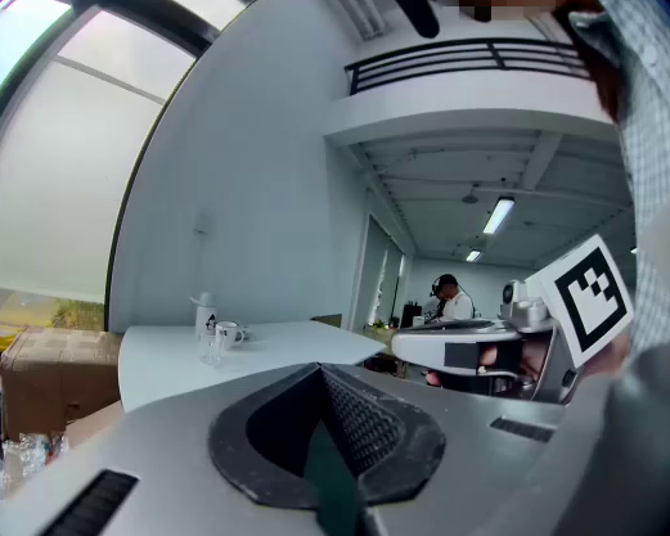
the mug at 230,332 depth (from camera) = 0.61 m
the point at 350,139 z-depth = 1.57 m
the point at 247,274 distance from lens = 1.07 m
camera range to the point at 180,135 = 0.63 m
